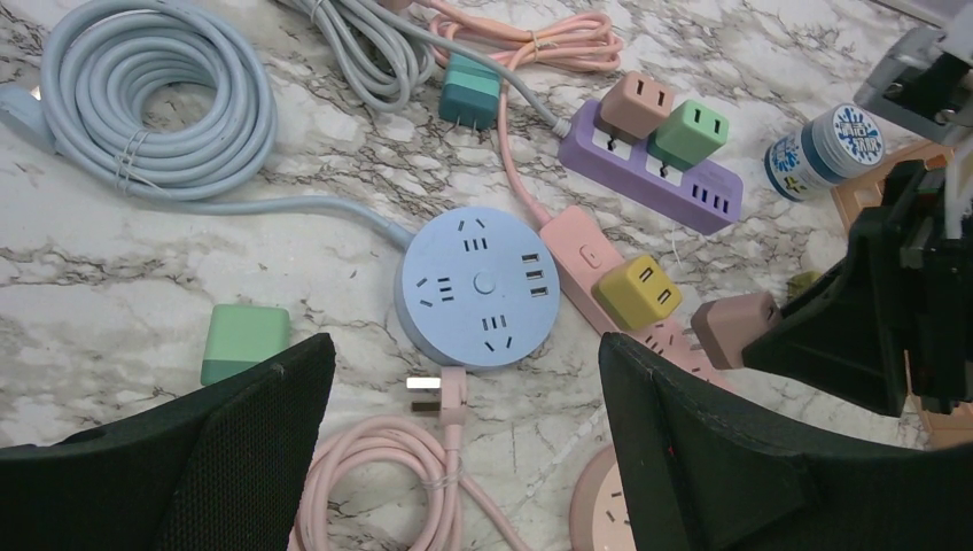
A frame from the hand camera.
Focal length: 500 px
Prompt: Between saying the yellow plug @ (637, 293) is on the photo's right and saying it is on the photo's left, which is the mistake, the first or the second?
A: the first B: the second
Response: B

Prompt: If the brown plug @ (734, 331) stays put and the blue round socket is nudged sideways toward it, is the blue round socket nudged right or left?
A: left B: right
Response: B

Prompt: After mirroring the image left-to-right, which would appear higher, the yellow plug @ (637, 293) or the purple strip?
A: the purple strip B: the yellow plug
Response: A

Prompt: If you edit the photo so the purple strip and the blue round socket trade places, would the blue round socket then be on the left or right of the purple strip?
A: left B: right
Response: B

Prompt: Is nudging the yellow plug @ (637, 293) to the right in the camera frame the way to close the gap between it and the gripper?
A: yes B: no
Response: B

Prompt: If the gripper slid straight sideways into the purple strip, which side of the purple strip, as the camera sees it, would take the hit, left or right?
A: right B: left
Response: B

